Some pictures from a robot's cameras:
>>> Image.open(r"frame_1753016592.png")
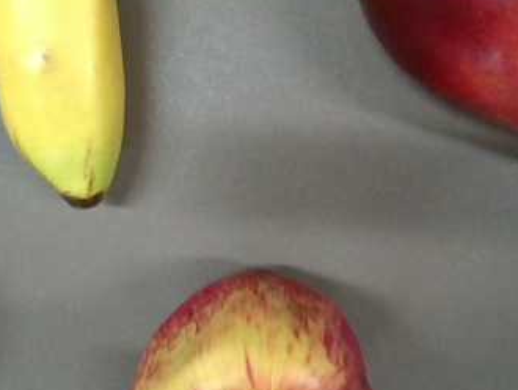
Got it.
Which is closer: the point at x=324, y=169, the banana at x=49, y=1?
The banana at x=49, y=1.

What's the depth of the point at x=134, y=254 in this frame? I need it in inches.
8.2 inches.

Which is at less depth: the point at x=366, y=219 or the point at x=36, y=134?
The point at x=36, y=134.

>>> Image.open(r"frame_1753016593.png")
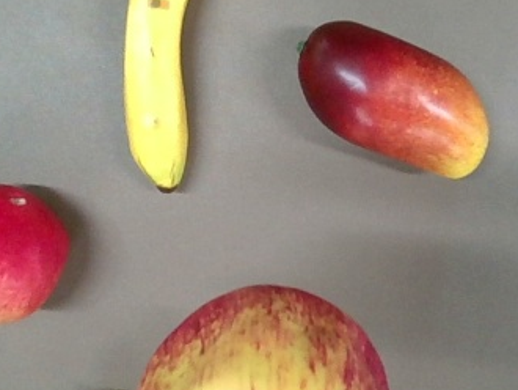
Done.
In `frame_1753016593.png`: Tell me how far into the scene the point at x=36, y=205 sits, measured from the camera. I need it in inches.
14.2 inches.

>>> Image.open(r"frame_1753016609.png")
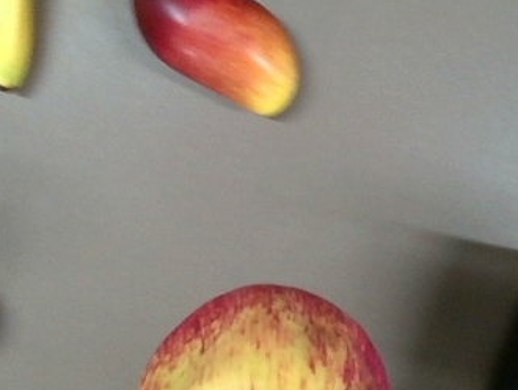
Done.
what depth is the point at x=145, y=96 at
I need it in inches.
17.1 inches.

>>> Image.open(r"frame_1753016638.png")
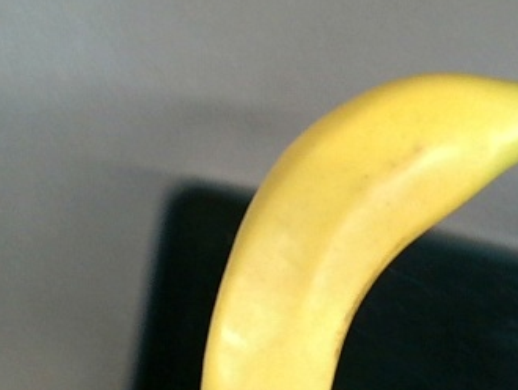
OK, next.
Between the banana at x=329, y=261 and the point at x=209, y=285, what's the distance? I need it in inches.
9.3 inches.

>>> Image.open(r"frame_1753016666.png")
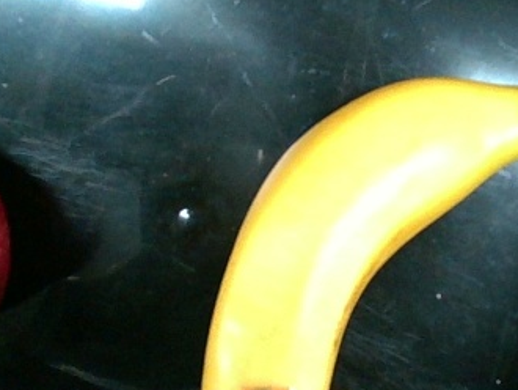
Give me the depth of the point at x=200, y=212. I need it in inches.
7.3 inches.

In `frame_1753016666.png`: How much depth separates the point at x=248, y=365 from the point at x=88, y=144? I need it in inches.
2.2 inches.

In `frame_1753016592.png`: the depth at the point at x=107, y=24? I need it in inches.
6.8 inches.

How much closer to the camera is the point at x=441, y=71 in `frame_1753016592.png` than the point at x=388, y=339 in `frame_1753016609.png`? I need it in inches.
11.9 inches.

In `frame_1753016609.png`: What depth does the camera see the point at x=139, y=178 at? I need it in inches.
17.4 inches.

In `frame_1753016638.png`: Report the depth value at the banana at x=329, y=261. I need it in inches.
5.3 inches.

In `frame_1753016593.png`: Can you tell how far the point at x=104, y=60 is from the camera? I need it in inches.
15.1 inches.

